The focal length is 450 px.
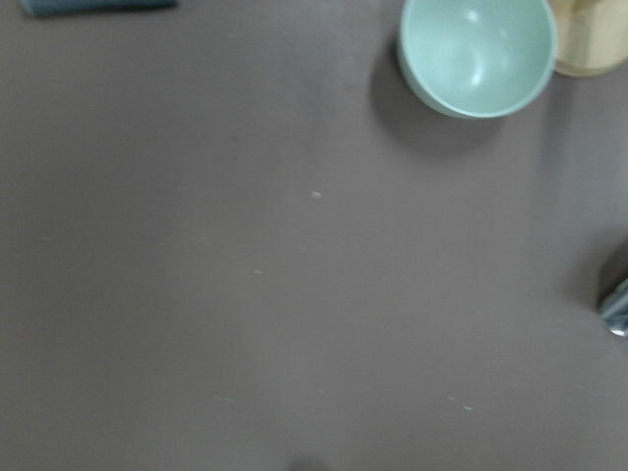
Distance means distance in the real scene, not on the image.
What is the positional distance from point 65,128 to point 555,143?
0.44m

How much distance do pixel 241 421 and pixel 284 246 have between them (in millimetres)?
154

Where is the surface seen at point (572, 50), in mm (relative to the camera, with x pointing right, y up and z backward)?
(246, 176, -433)

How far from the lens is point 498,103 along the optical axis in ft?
1.29

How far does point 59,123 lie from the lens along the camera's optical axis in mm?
368

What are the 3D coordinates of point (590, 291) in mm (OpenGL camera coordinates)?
(270, -57, -445)

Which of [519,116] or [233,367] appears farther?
[519,116]

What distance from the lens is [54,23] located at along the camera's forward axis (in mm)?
368

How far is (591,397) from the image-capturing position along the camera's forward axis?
0.45m

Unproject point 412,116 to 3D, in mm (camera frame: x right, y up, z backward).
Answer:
(89, 108, -417)

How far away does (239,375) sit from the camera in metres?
0.39

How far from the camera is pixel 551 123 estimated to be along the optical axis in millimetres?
441

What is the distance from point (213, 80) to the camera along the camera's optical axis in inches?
15.29

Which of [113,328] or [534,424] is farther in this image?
[534,424]

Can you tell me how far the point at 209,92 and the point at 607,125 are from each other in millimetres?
387

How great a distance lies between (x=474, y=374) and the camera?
425 mm

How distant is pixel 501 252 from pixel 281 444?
267 mm

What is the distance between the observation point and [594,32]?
0.44 meters

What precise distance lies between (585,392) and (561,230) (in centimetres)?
16.2

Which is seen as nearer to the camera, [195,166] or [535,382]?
[195,166]

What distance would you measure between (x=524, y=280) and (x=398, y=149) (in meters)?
0.17
